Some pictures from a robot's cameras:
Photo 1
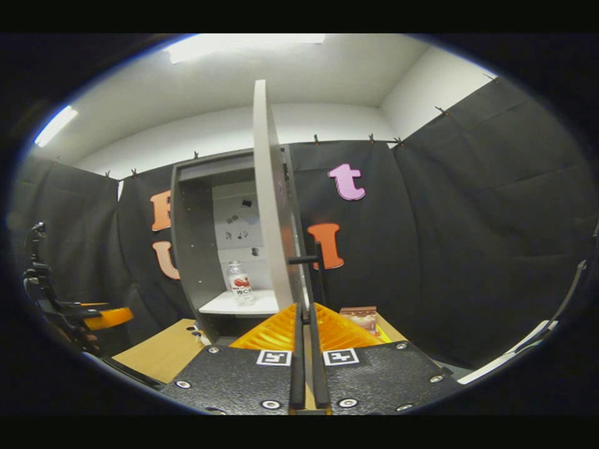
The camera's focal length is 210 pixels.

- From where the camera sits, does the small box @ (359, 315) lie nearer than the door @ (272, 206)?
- no
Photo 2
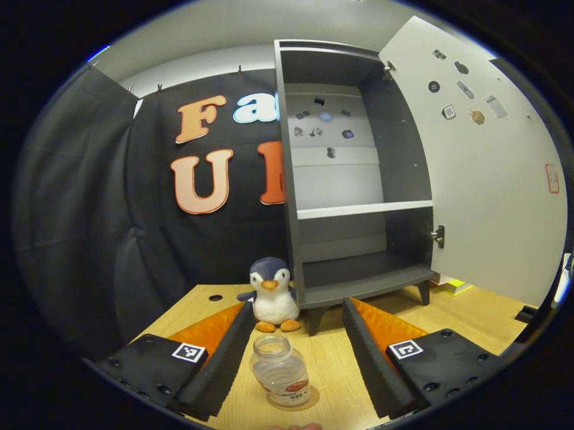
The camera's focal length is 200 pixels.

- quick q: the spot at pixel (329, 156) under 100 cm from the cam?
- yes
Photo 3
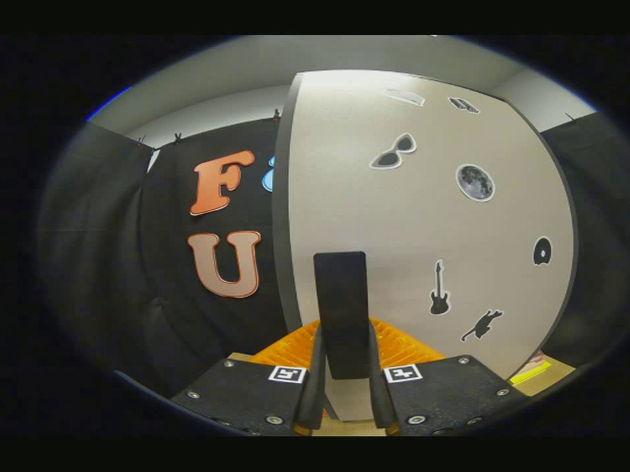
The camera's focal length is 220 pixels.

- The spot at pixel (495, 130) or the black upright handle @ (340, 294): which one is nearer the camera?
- the black upright handle @ (340, 294)
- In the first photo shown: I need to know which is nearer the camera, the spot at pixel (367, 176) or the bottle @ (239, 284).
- the bottle @ (239, 284)
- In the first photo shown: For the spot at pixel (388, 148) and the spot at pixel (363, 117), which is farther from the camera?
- the spot at pixel (363, 117)
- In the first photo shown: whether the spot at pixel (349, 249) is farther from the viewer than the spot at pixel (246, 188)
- yes
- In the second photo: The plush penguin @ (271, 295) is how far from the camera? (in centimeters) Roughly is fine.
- 44 cm
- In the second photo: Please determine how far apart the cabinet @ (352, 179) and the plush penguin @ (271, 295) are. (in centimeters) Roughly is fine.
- 51 cm
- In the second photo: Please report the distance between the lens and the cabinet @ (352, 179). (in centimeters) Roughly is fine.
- 64 cm
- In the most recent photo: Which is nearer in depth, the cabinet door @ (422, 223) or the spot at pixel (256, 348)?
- the cabinet door @ (422, 223)
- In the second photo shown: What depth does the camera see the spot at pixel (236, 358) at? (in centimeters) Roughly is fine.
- 8 cm
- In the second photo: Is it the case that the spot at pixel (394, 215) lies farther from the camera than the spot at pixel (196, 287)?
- no
